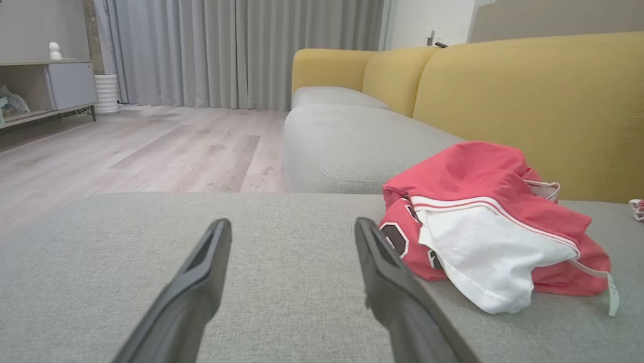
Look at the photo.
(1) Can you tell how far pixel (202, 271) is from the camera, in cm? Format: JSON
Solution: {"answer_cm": 8}
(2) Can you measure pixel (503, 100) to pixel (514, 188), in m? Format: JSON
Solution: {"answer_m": 0.82}
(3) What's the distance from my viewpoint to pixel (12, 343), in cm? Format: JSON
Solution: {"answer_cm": 18}
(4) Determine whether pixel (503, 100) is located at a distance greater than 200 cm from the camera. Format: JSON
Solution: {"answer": false}
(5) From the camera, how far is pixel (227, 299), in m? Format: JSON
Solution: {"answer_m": 0.24}
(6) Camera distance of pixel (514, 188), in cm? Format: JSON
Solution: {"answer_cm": 33}
